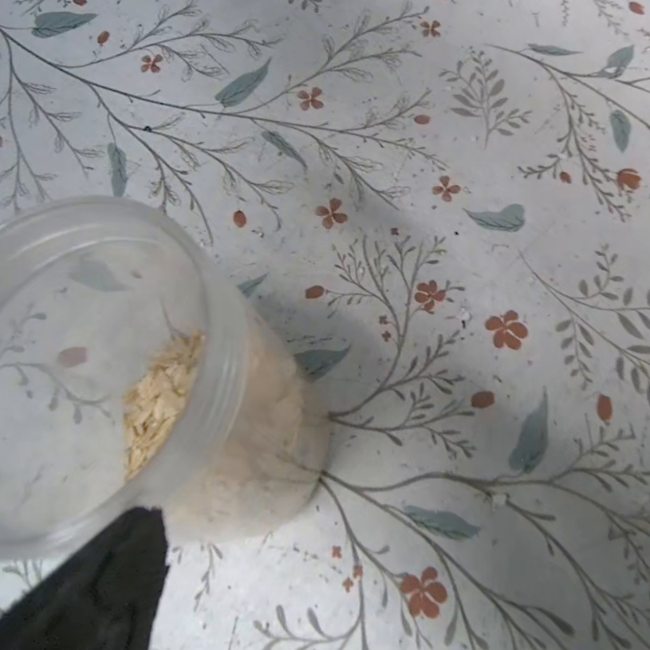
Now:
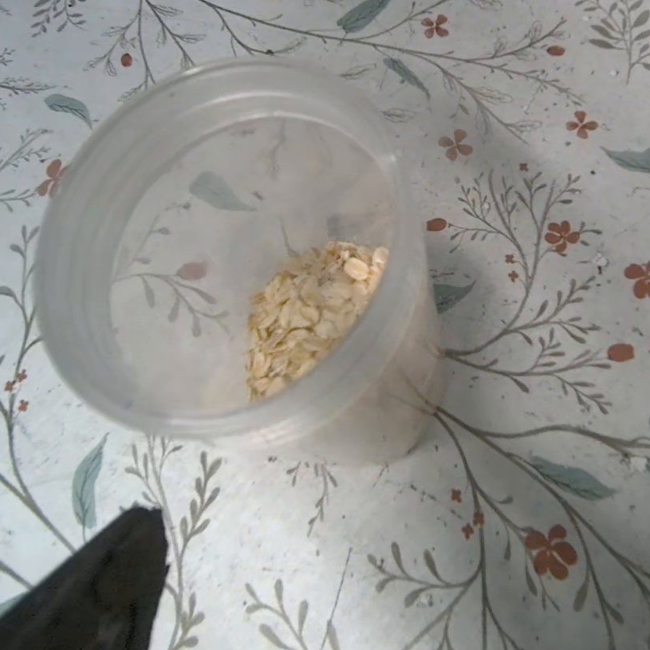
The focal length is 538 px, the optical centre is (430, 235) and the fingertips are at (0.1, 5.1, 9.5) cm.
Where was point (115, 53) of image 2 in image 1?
out of view
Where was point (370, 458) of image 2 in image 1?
[253, 527]
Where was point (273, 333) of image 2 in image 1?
[148, 428]
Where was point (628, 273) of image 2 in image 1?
[489, 325]
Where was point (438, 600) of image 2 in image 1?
out of view
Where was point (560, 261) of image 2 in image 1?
[428, 319]
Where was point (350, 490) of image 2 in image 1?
[235, 560]
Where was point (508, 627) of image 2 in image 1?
out of view
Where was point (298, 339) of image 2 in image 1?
[168, 427]
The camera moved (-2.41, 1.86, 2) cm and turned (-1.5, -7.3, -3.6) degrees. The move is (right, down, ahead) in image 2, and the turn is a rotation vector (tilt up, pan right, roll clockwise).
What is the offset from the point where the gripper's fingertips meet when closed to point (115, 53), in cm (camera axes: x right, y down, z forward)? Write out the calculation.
In image 1: out of view, so can't triangulate
Depth ≈ 26.5 cm
Right of the camera ≈ -15.5 cm
Down from the camera ≈ -8.3 cm
From the fingertips = (right, down, depth) - fingertips = (-15.5, -8.3, 26.5) - (0.1, 5.1, 9.5) = (-15.6, -13.4, 17.0) cm
If I closed now, would that point be between the fingertips? no
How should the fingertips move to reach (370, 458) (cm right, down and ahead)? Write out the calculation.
In image 1: (253, 527)
Lens distortion: small
Without the rotation = (253, 527) rotated by (1.5, 7.3, 3.6) degrees = (312, 490)
Parallax in x = 312 - 370 = -58 px
Pixels from centre = 312 - 430 = -118 px
Depth = (focal length * move right - pixels from centre * move ahead) / parallax = (538 * (-2.41) - (-118) * 2) / (-58) = (-1296.58 - (-236)) / (-58) = -1060.58 / (-58) = 18.3 cm
Right of the camera ≈ -2.1 cm
Down from the camera ≈ 7.1 cm
From the fingertips = (right, down, depth) - fingertips = (-2.1, 7.1, 18.3) - (0.1, 5.1, 9.5) = (-2.2, 2.0, 8.8) cm
If I closed now, would that point be between the fingertips? no
